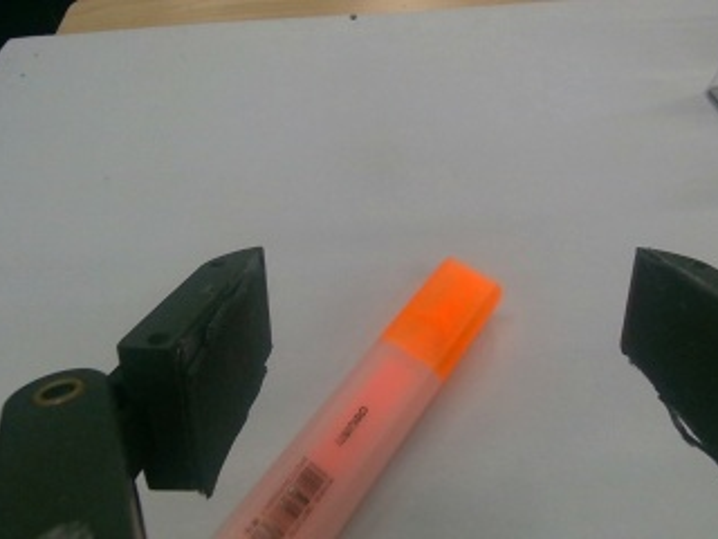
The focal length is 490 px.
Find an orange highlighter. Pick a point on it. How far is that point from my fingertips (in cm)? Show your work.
Where the fingertips would meet: pixel (440, 278), depth ~ 11.2 cm
Orange highlighter: pixel (299, 504), depth ~ 12.5 cm
Ahead = object depth - fingertip depth = 12.5 - 11.2 = 1.3 cm
Right of the fingertips ~ -3.5 cm
Down from the fingertips ~ 5.8 cm
Distance = sqrt(ahead**2 + right**2 + down**2) = sqrt(1.3**2 + (-3.5)**2 + 5.8**2) = 6.9 cm
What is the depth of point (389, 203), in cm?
20.8
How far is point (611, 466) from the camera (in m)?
0.146
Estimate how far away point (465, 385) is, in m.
0.161
